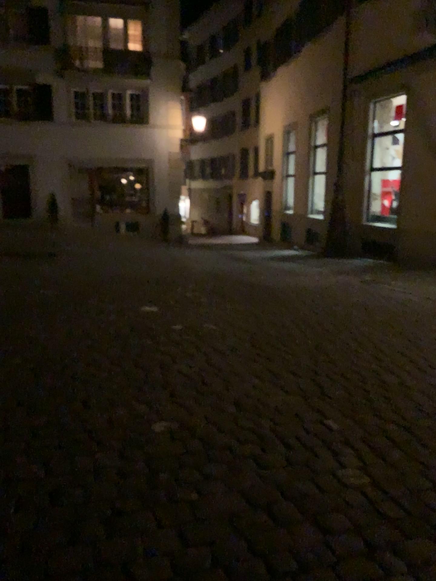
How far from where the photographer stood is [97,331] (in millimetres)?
4656

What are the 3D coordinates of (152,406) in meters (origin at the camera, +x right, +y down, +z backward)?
(-0.41, 0.77, -3.08)

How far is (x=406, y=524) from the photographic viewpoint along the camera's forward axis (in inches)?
80.3

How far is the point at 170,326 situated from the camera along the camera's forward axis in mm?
4906

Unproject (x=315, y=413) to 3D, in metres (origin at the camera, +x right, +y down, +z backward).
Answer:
(0.62, 0.81, -3.06)

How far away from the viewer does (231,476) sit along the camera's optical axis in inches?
92.0

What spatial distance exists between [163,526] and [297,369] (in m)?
2.07

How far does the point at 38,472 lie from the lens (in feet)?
7.62

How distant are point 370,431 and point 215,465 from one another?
39.4 inches

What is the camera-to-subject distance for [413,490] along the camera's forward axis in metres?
2.29

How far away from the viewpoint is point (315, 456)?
8.39ft

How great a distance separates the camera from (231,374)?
3.69 meters

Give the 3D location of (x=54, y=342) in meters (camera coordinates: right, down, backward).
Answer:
(-1.42, 0.51, -4.27)

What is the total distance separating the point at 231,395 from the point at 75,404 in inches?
40.2

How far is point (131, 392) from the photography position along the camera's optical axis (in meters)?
3.28
